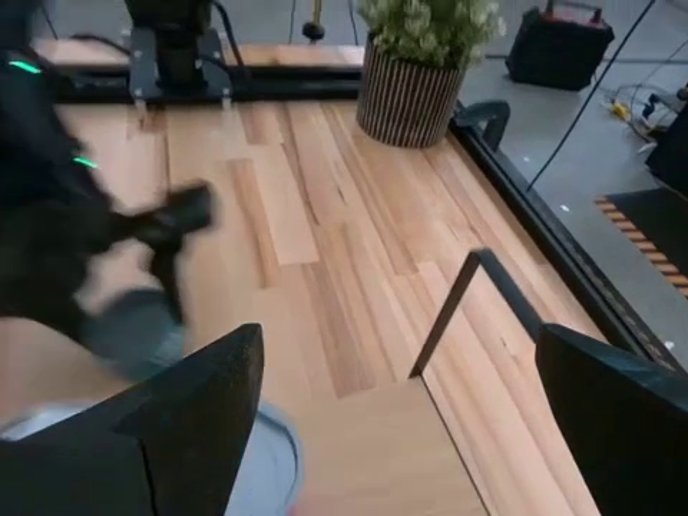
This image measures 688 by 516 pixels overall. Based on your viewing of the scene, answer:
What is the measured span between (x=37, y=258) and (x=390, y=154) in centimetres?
45.3

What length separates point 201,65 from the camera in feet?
2.116

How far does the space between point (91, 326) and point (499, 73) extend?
3.112 m

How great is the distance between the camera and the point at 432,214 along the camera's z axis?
54.4 cm

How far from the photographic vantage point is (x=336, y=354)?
396 millimetres

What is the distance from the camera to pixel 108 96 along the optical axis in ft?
1.984

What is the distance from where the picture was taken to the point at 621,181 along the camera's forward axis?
2.261 m

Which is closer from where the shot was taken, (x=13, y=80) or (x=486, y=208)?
(x=13, y=80)

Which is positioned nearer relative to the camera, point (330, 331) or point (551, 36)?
point (330, 331)

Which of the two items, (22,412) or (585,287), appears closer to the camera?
(22,412)

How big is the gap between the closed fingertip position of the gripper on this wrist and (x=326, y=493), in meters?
0.212

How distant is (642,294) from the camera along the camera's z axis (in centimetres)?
171.3

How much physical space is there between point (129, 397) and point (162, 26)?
604 millimetres

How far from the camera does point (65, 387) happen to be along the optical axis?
0.348m

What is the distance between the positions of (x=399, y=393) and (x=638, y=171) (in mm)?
2576

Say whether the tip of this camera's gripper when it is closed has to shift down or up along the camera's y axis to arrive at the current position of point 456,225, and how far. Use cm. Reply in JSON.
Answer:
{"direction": "up", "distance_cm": 5.7}

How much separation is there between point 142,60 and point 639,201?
2.270m

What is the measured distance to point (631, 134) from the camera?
104.32 inches

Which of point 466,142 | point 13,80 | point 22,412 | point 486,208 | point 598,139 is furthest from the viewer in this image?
point 598,139

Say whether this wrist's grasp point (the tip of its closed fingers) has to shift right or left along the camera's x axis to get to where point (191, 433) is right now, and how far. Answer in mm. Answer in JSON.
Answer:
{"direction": "left", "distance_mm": 38}

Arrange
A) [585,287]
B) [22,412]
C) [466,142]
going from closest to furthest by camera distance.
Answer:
1. [22,412]
2. [585,287]
3. [466,142]

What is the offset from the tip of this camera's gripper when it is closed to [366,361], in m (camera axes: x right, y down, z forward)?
(0.004, 0.069, 0.287)

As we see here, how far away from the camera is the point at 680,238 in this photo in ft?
6.523

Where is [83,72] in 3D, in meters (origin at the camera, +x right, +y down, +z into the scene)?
(-0.338, -0.242, 0.619)

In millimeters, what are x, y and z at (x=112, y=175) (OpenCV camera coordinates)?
(-251, -90, 516)

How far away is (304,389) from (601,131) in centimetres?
282.7

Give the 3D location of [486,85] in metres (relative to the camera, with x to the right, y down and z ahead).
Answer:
(0.871, -1.051, 2.801)
